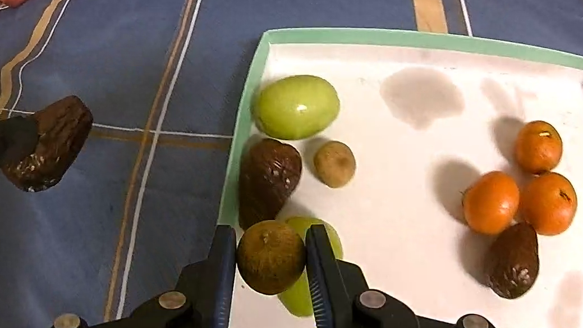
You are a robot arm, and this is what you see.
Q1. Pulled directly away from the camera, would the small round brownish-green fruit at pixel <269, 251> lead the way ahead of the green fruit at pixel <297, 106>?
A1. no

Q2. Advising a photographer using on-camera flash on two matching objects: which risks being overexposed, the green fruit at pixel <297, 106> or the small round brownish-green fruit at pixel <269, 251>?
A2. the small round brownish-green fruit

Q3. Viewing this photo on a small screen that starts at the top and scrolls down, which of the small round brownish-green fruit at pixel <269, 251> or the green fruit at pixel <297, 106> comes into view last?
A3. the small round brownish-green fruit

